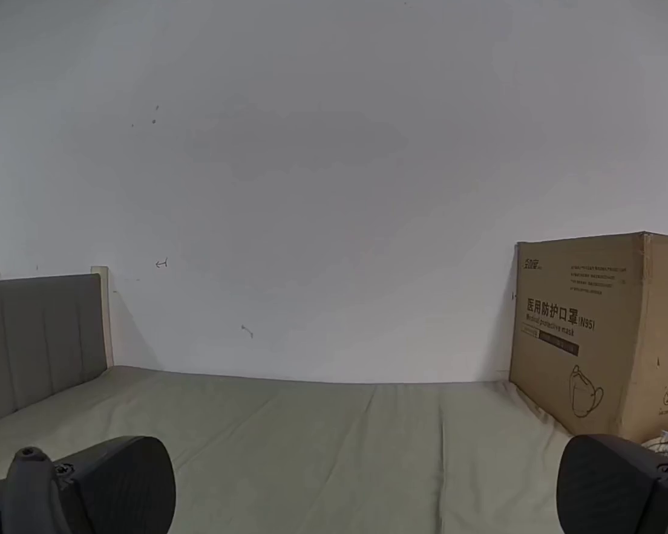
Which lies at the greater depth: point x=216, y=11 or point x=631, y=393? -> Point x=216, y=11
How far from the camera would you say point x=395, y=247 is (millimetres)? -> Approximately 1106 mm
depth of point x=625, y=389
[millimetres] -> Approximately 498 mm
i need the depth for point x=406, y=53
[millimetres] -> Approximately 1071 mm
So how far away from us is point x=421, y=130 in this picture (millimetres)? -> Approximately 1082 mm
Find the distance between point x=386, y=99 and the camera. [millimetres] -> Approximately 1086 mm
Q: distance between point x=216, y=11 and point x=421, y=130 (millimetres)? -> Approximately 987 mm
